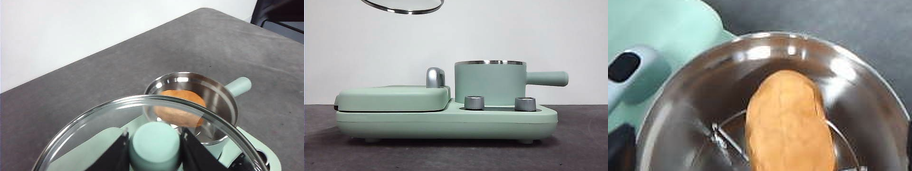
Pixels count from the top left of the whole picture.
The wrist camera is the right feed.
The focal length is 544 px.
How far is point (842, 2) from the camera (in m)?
0.52
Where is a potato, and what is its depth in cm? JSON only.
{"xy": [791, 149], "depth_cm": 29.5}
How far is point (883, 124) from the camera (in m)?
0.30
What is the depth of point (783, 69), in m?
0.33
